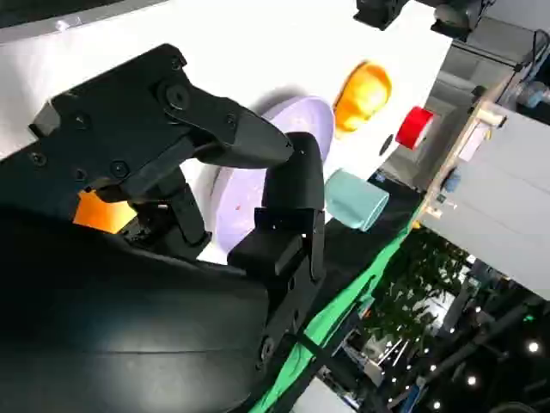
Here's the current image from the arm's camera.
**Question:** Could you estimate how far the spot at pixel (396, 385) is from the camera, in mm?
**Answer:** 4423 mm

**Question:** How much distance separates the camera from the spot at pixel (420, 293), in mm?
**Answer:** 3874 mm

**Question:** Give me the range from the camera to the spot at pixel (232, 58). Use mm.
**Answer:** 247 mm

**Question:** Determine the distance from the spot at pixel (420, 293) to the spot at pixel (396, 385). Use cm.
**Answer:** 146.0 cm

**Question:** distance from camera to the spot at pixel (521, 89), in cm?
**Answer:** 210.4 cm

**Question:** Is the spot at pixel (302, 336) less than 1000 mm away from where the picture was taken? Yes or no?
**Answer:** yes

